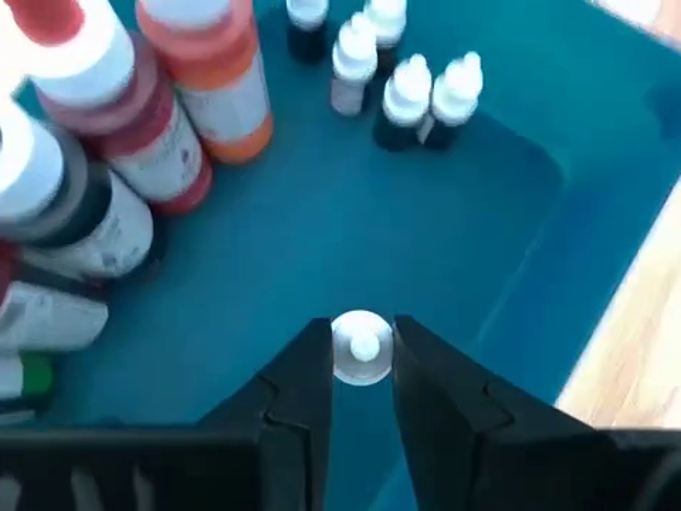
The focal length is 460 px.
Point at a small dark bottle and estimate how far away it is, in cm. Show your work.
Pixel: (307, 33)
Edge pixels: (288, 31), (327, 31)
Size in the image = 327 - 288 = 39 px
True size ~ 1.7 cm
Distance from the camera = focal length * true size / size in the image = 460 * 1.7 / 39 = 20.1 cm
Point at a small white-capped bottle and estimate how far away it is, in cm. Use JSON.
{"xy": [457, 84], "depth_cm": 16.9}
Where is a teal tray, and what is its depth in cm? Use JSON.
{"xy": [477, 239], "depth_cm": 20.2}
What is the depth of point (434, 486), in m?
0.074
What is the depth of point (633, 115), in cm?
16.7
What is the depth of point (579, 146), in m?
0.197
